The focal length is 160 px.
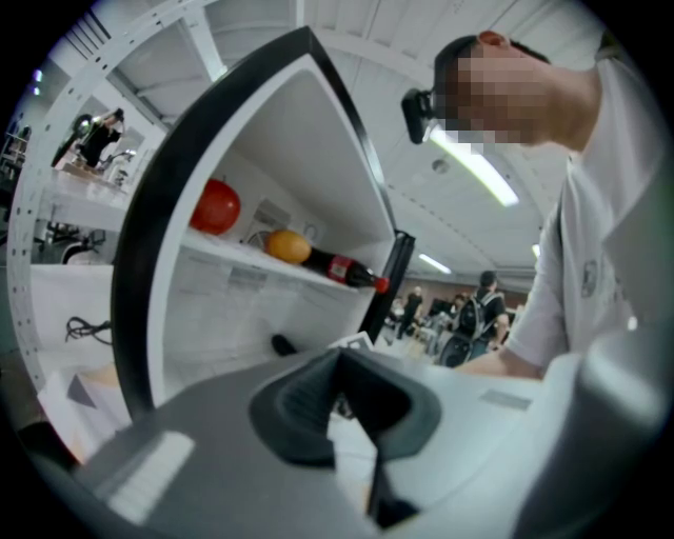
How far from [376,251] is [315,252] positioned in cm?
15.3

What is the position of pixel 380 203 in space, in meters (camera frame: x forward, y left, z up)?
(0.243, -0.069, 0.107)

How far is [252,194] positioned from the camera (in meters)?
0.259

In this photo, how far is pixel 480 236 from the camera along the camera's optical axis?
2.474m

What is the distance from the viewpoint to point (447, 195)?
2052mm

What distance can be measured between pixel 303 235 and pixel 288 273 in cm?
24.9

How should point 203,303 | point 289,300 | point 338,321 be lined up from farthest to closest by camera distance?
point 289,300, point 338,321, point 203,303

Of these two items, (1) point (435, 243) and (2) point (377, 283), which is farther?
(1) point (435, 243)

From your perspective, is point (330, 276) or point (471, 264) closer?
point (330, 276)

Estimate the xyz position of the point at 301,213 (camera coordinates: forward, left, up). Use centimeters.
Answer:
(37.4, 9.1, 13.8)

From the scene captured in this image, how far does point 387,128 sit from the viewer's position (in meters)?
1.457

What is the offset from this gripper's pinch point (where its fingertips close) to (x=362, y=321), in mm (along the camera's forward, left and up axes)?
(269, -52, -77)

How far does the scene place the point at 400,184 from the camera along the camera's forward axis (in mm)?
2369

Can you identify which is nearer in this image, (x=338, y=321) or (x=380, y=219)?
(x=380, y=219)

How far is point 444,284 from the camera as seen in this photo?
484.6cm

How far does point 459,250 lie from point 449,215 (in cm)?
127.2

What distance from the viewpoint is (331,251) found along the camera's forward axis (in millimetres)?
443

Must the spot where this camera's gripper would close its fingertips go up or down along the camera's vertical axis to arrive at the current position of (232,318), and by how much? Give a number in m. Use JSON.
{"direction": "down", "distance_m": 0.056}

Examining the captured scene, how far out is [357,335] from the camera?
0.278 metres

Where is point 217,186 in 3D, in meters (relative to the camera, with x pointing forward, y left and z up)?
(0.161, 0.155, 0.106)

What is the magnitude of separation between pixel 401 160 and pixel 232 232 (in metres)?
2.395

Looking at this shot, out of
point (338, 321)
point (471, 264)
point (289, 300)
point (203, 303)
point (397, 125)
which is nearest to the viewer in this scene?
point (203, 303)

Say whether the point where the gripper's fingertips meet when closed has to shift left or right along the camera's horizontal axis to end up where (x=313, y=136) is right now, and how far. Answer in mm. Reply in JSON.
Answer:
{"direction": "left", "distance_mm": 36}

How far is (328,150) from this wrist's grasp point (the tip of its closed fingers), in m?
0.201

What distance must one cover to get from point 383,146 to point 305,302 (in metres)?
2.265

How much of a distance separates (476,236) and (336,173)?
366.5 centimetres

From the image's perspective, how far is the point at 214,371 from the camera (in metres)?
0.227
